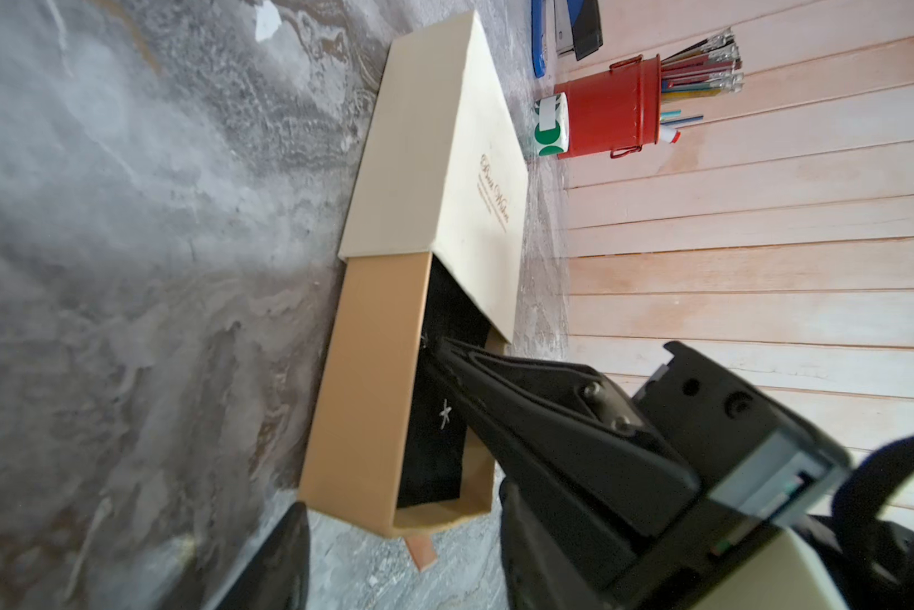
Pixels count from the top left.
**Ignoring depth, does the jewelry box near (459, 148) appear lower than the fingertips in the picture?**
No.

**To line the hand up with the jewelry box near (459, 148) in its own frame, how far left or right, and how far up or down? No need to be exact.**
2 cm right; 7 cm up.

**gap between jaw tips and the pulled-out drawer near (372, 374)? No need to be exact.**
About 3 cm.

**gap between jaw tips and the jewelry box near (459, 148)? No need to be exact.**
About 10 cm.

